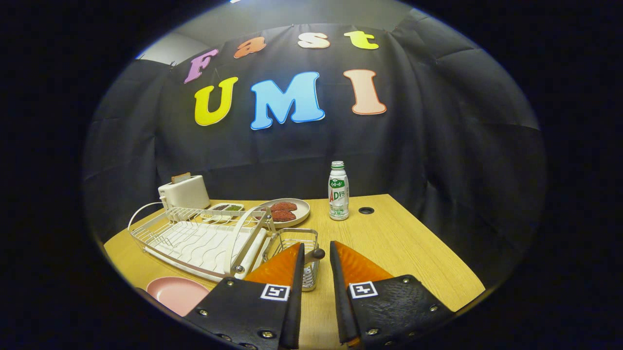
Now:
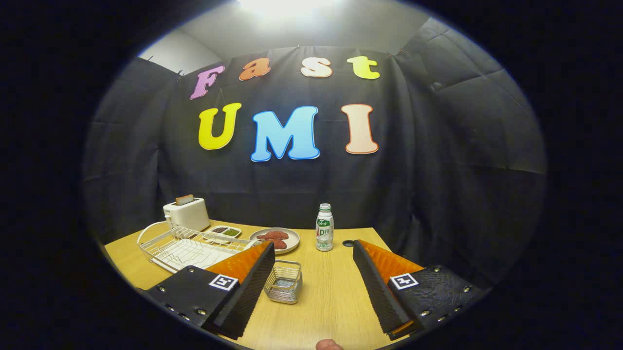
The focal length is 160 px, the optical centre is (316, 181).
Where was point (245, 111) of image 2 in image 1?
[242, 83]
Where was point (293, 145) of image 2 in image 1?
[296, 109]
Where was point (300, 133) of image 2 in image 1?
[302, 97]
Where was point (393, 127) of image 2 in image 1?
[398, 90]
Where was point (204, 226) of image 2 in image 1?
[203, 205]
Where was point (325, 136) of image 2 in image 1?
[329, 99]
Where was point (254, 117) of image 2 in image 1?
[252, 88]
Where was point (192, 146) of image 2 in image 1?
[188, 126]
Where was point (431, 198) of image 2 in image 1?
[446, 161]
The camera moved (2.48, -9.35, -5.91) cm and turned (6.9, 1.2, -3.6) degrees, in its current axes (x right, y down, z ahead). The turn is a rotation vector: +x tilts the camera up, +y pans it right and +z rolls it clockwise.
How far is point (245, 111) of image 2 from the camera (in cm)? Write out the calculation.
Match in image 1: (242, 83)
Lens distortion: too large to triangulate
Depth by eye ≈ 71.6 cm
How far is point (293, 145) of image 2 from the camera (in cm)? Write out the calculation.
Match in image 1: (296, 109)
Lens distortion: too large to triangulate
Depth by eye ≈ 72.6 cm
